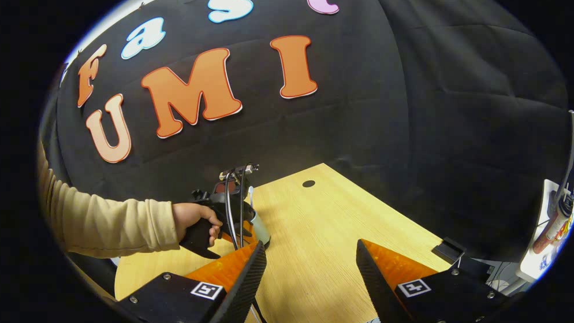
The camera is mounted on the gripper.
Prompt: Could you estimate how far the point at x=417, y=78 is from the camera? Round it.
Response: 0.67 metres

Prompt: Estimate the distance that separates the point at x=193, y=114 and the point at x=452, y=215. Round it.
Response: 1.43 metres

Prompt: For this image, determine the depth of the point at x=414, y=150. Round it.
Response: 0.86 metres

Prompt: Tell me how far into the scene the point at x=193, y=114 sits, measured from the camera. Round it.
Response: 0.63 metres

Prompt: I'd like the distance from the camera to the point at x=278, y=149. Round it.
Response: 0.78 metres

